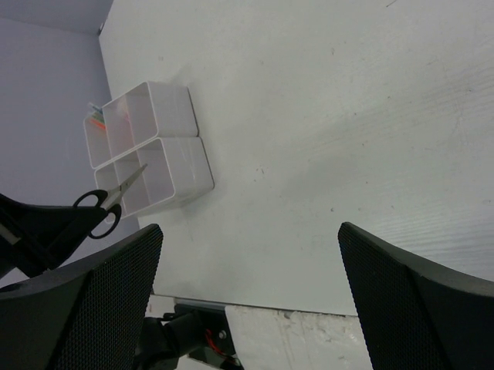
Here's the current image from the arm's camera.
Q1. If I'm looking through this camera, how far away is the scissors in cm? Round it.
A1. 37 centimetres

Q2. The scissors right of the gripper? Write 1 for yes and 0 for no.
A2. 0

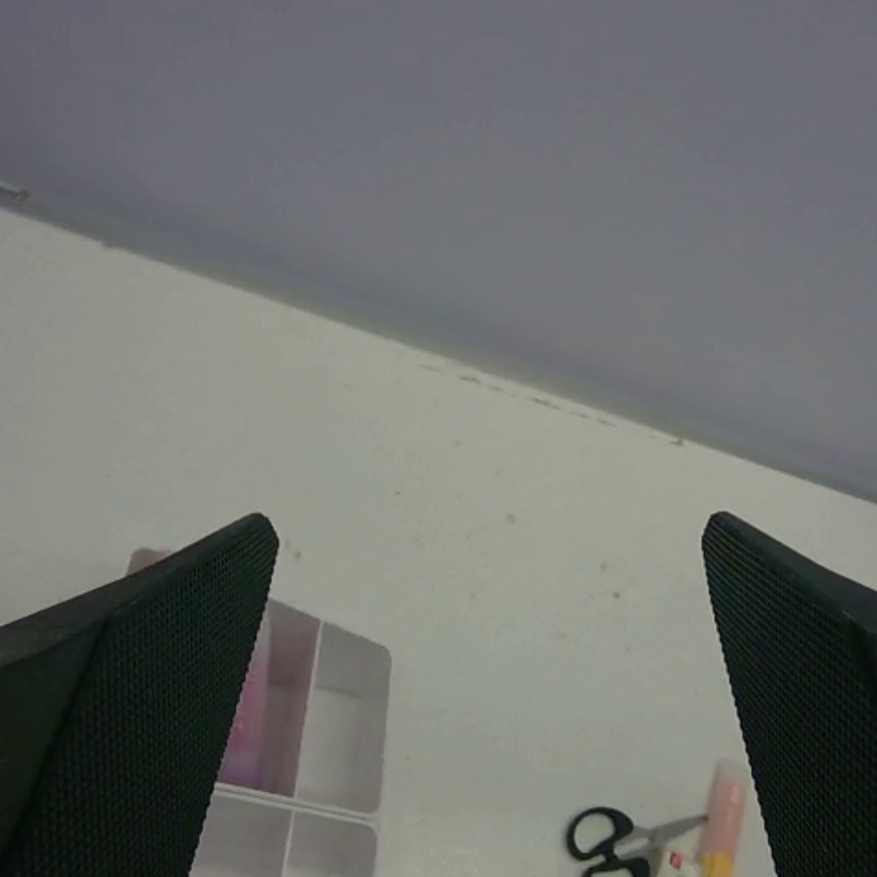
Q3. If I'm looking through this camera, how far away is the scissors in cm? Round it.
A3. 48 centimetres

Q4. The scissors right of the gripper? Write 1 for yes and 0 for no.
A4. 1

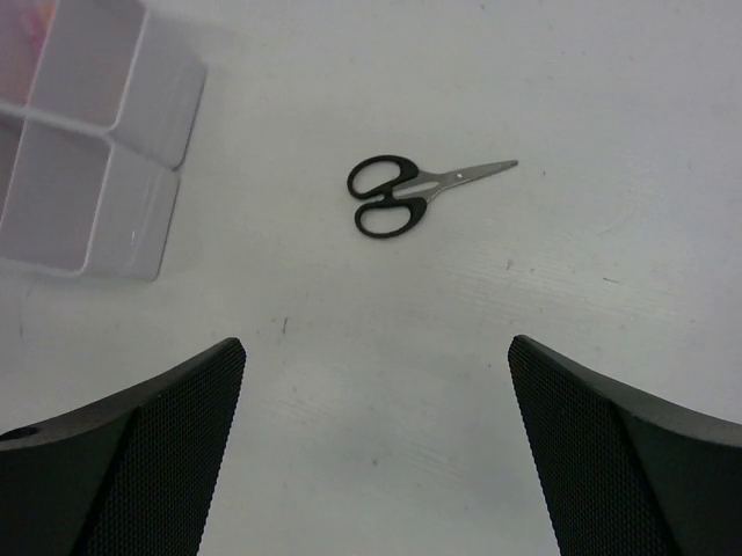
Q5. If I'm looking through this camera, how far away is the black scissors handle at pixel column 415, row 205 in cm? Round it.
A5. 31 centimetres

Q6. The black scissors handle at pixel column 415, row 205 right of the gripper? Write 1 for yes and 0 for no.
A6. 1

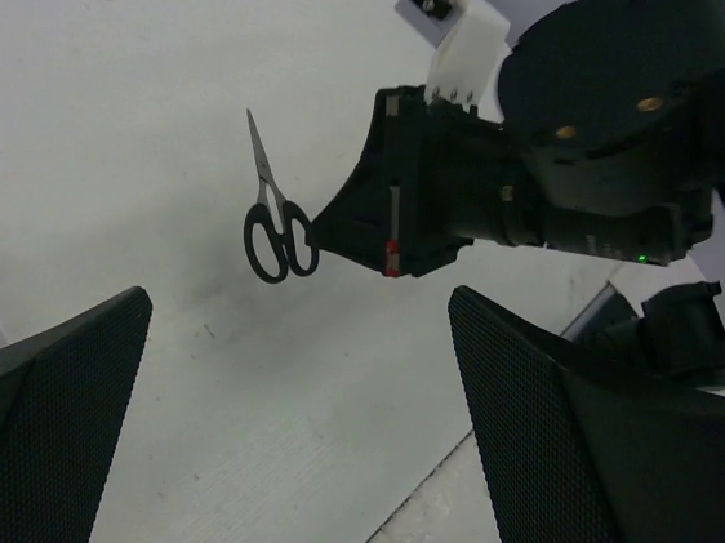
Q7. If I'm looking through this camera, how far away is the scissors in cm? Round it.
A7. 32 centimetres

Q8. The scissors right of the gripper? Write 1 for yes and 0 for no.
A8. 0

